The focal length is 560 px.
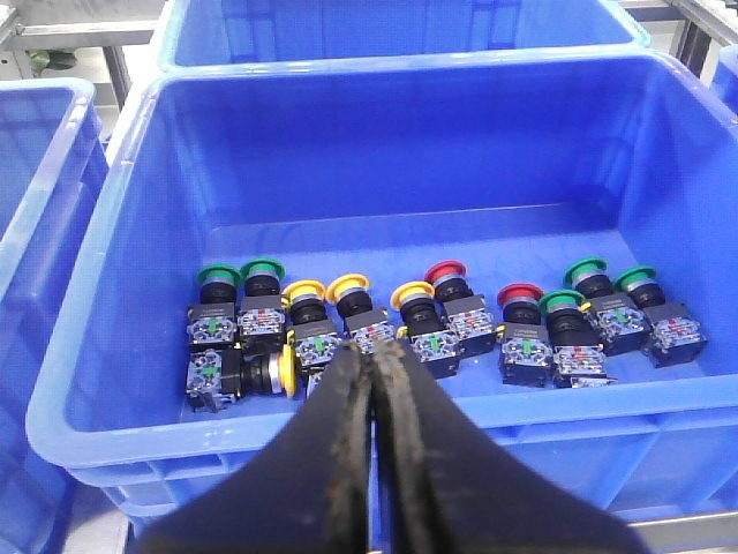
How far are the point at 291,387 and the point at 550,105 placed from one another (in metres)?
0.323

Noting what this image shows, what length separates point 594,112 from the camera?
50.5 centimetres

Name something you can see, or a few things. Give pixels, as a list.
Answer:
- supply crate (104, 186)

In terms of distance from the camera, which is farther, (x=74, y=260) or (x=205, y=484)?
(x=74, y=260)

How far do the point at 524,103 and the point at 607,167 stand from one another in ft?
0.391

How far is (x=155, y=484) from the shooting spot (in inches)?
10.14

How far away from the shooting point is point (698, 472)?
12.62 inches

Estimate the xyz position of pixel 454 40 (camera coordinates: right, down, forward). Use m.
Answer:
(0.116, -0.288, 0.779)

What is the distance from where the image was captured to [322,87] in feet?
1.509

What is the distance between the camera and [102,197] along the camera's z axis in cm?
34.4

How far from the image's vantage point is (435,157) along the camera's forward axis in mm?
522

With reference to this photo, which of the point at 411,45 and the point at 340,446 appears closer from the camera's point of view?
the point at 340,446

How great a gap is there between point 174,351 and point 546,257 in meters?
0.333

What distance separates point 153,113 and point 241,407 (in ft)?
0.736

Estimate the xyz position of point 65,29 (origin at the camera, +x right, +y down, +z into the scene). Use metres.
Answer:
(-0.551, -0.401, 1.031)

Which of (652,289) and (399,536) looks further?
(652,289)

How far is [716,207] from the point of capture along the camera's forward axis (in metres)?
0.411

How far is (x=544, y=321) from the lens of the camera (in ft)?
1.494
